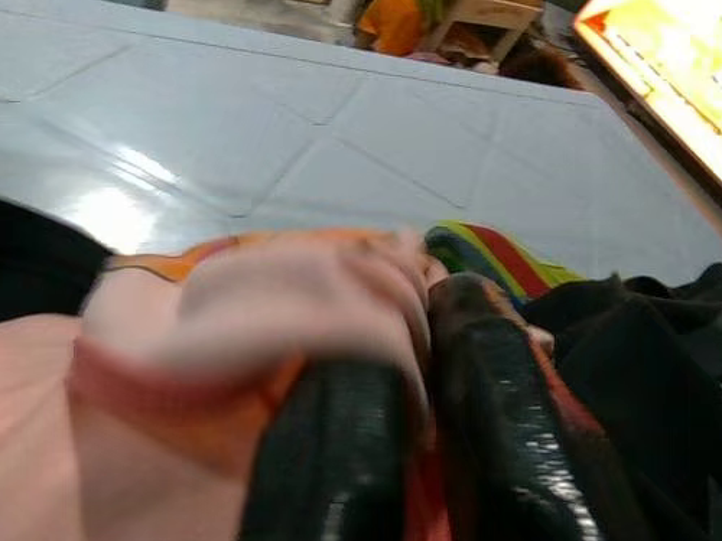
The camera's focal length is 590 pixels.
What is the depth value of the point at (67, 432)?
Somewhere near 10.0 centimeters.

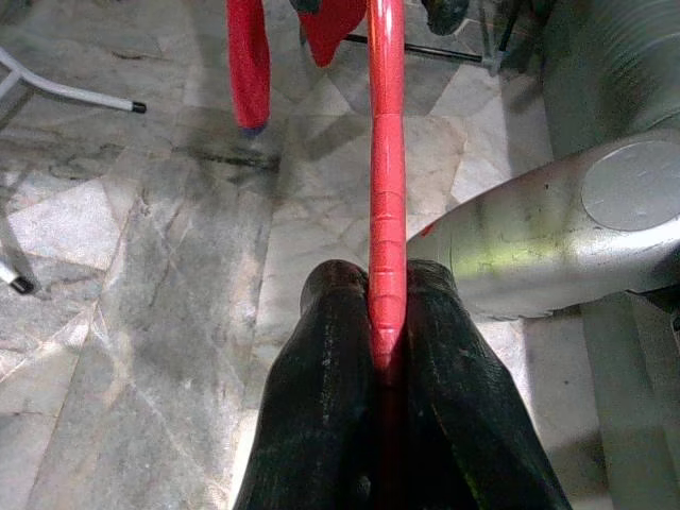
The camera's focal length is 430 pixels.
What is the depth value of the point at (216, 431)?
Somewhere near 73.4 centimeters.

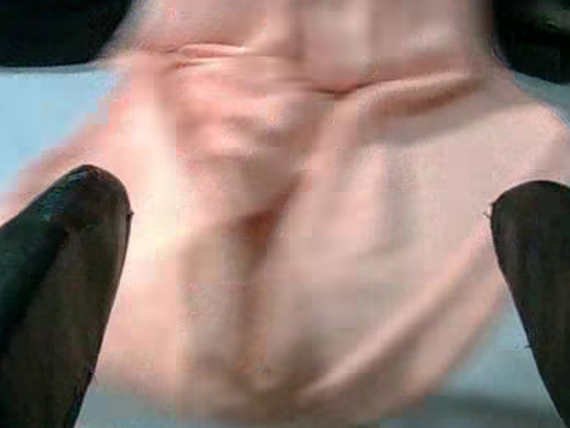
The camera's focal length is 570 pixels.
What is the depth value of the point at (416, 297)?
Somewhere near 15.1 centimeters.

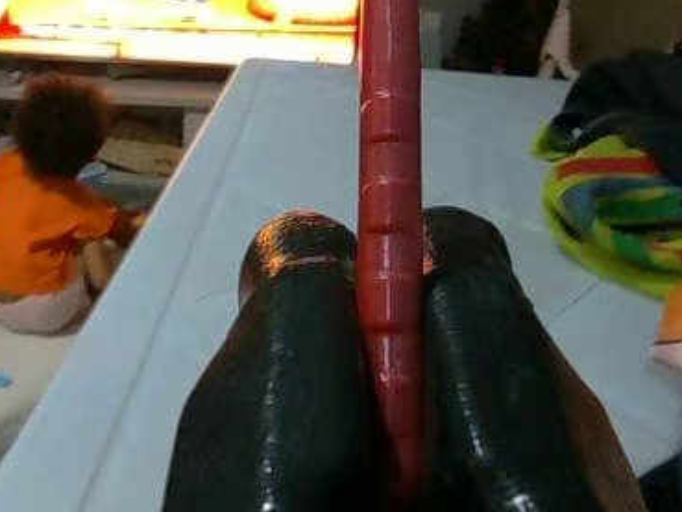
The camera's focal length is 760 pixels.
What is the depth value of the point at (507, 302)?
Somewhere near 7.2 centimeters.

